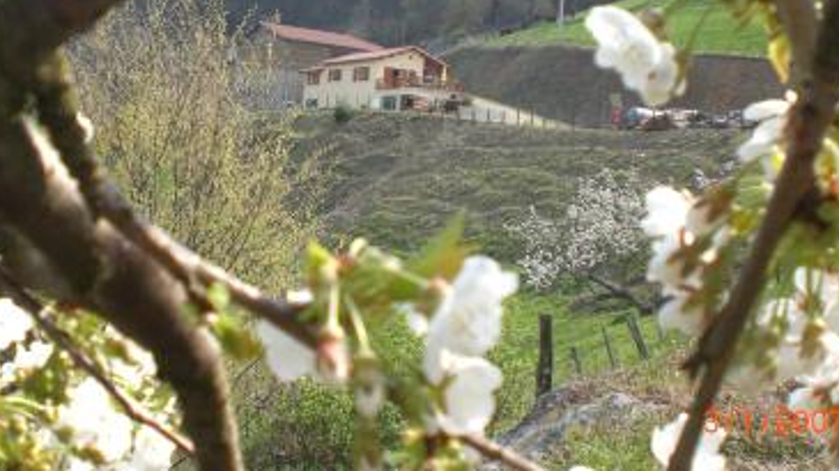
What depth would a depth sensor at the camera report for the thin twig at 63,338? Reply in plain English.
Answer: The distance between the lens and the thin twig at 63,338 is 61.8 cm.
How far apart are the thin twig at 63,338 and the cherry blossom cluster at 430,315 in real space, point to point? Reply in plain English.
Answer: The estimated distance from the cherry blossom cluster at 430,315 to the thin twig at 63,338 is 15.0 cm.
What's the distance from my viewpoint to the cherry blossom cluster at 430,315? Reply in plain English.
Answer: From where the picture was taken, the cherry blossom cluster at 430,315 is about 55.3 cm away.
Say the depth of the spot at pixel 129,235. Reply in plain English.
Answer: From the lens, the spot at pixel 129,235 is about 55.4 cm away.
